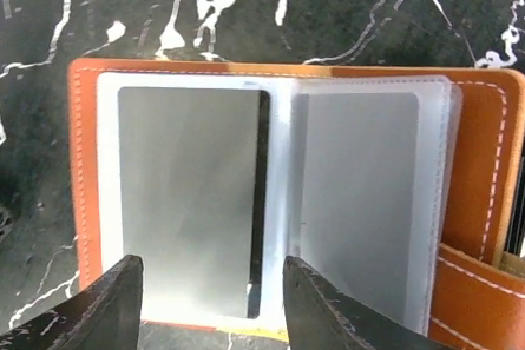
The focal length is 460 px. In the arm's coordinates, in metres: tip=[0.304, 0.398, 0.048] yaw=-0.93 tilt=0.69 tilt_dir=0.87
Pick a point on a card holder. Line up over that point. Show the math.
Card holder: at (491, 297)
Spot straight below the gripper: (227, 250)
Error right in the image ≈ 0.077 m
Error up in the image ≈ 0.003 m
Image right, in the arm's axes = (cos(yaw), sin(yaw)) = (cos(-0.93), sin(-0.93)) = (0.598, -0.802)
Image up, in the arm's axes = (-sin(yaw), cos(yaw)) = (0.802, 0.598)
Move = error right × image right + error up × image up = 0.077 × (0.598, -0.802) + 0.003 × (0.802, 0.598) = (0.048, -0.060) m
Target = tip + move = (0.304, 0.398) + (0.048, -0.060) = (0.352, 0.338) m
Distance to move = √(0.048² + (-0.060)²) = 0.077 m
Lined up already (within 0.02 m)? 0.077 ≥ 0.02, so no
